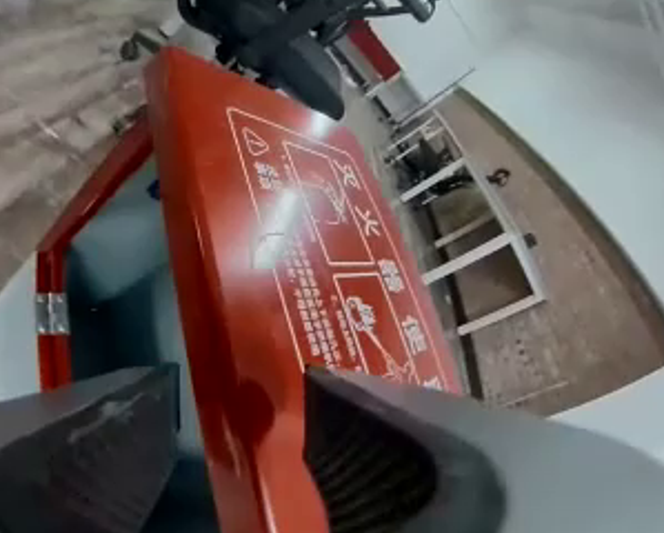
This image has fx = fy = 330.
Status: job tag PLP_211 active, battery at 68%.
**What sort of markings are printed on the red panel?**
White Chinese characters and line drawings

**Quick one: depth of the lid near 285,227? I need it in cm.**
16.5 centimeters

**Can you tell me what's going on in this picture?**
A gripper is at the edge of an open red box whose panel carries white Chinese writing and instruction drawings, in a room with a white metal frame and some black equipment in the background.

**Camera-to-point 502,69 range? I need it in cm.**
477.7 centimeters

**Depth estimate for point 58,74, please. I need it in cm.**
59.0 centimeters

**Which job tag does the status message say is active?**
The active job tag is PLP_211.

